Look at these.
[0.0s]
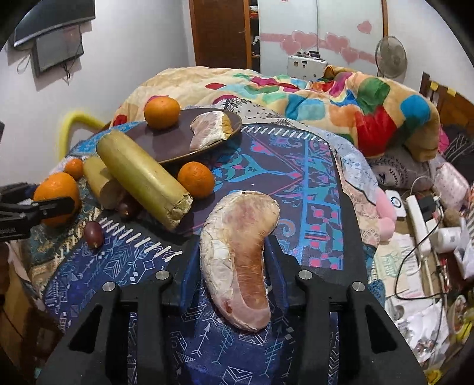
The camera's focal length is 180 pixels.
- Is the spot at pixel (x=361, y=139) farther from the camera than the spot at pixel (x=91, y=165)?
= yes
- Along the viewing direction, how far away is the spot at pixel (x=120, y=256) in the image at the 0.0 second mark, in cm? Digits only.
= 11.8
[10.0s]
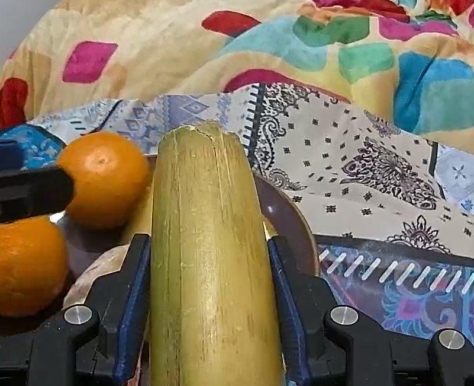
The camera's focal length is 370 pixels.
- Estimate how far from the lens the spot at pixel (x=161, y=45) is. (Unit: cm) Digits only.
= 49.0
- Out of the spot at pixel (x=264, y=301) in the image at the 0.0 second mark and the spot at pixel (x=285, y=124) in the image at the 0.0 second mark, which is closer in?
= spot at pixel (x=264, y=301) in the image at the 0.0 second mark
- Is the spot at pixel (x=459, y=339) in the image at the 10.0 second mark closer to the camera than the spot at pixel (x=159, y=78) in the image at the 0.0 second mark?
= yes
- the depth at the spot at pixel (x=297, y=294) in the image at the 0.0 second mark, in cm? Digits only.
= 6.4
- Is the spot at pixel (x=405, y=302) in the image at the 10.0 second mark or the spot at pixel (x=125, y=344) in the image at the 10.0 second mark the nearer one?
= spot at pixel (x=125, y=344) in the image at the 10.0 second mark
